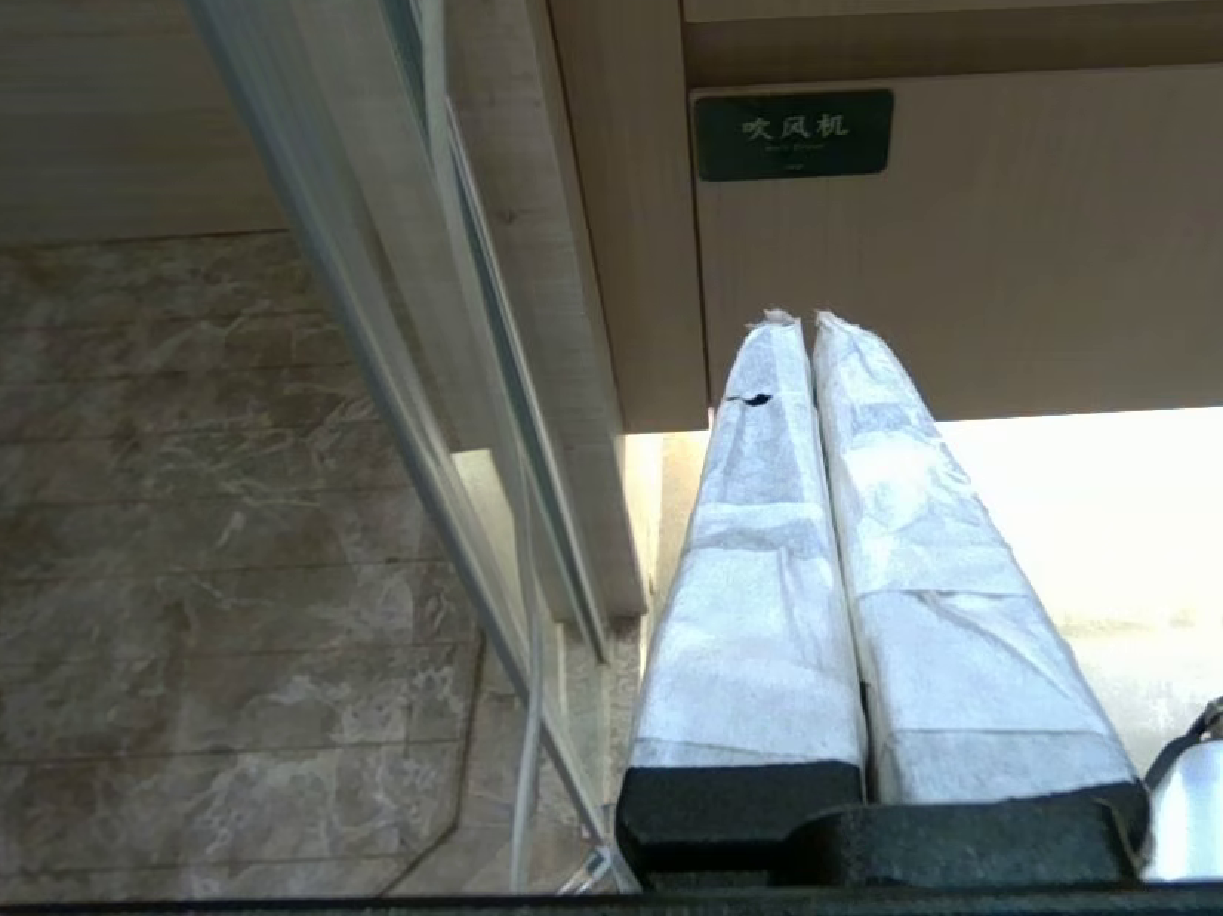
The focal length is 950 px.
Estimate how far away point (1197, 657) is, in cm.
80.6
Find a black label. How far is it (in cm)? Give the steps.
Location: (792, 133)
Endpoints: (693, 139), (890, 131)
Span in pixels = sqrt((890 - 693)^2 + (139 - 131)^2) = 197 px
Actual span: about 10.1 cm
Distance = focal length * actual span / span in pixels = 950 * 10.1 / 197 = 48.7 cm
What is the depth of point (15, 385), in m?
0.929
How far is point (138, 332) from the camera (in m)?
0.975
